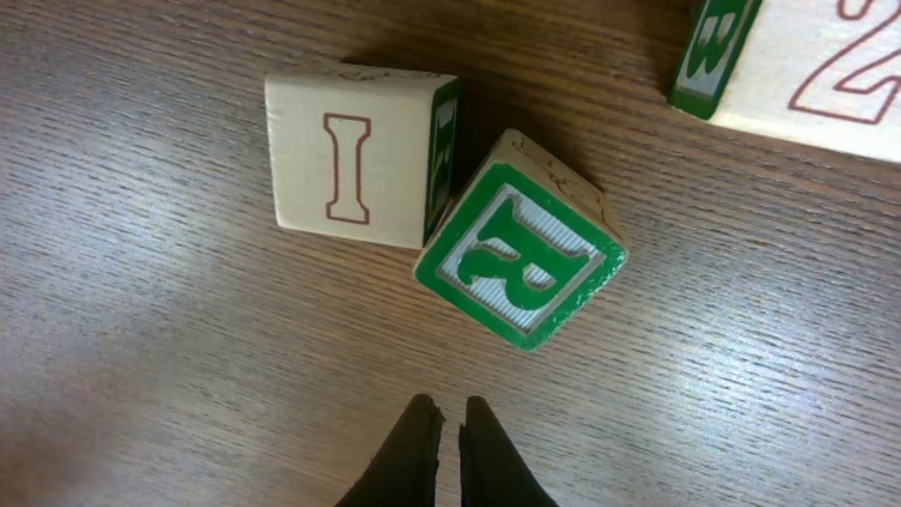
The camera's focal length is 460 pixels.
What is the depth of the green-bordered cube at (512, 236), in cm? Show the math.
Real size ≈ 3.0 cm
Opposite edges: (459, 199), (593, 293)
Size in pixels = √((593 − 459)² + (293 − 199)²) = 164 px
Depth = focal length × real size / size in pixels = 460 × 3.0 / 164 = 8.4 cm
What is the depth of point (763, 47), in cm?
6.2
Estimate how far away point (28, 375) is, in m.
0.179
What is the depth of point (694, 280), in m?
0.111
